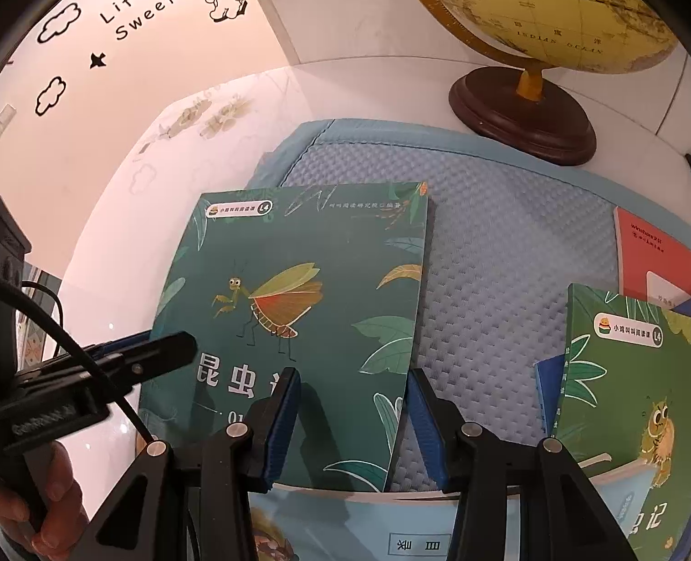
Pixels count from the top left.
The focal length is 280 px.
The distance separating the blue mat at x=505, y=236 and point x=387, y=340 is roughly 8.2 centimetres.
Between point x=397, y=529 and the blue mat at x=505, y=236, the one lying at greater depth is the blue mat at x=505, y=236.
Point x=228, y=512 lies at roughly 4.0 centimetres from the camera.
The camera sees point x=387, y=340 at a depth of 12.0 centimetres.
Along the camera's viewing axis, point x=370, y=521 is 8.2 centimetres out.
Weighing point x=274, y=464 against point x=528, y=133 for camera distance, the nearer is point x=274, y=464.
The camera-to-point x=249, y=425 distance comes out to 7.1 centimetres.
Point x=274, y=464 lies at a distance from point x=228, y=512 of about 2.5 centimetres.
